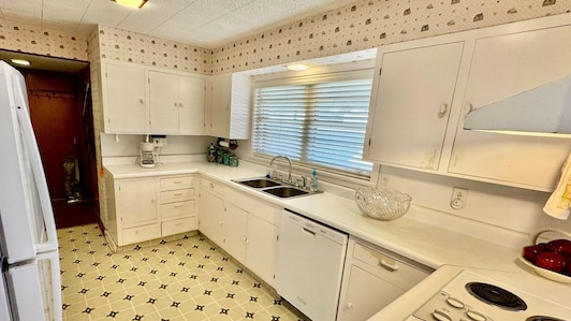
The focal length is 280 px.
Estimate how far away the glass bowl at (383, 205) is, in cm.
187.5
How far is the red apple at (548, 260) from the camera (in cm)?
125.4
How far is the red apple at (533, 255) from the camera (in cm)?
133.6
